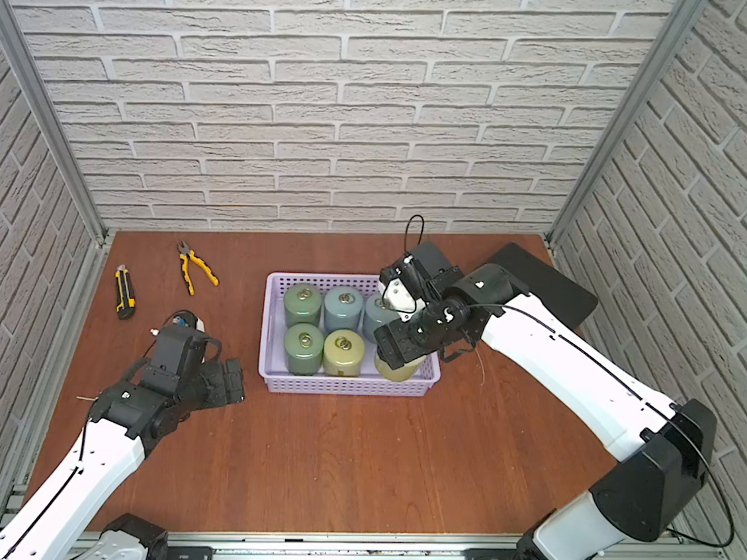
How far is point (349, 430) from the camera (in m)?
0.908
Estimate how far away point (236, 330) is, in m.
1.047
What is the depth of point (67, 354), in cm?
102.5
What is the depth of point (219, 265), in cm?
116.2
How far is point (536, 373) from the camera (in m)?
0.515
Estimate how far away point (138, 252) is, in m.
1.193
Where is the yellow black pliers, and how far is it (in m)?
(186, 254), 1.163 m
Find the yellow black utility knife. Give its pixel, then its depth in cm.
(126, 305), 106.8 cm
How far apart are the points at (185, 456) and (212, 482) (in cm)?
7.0
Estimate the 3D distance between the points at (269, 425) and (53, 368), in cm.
50.0
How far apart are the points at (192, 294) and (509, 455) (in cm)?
73.2
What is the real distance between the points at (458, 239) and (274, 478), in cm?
74.4
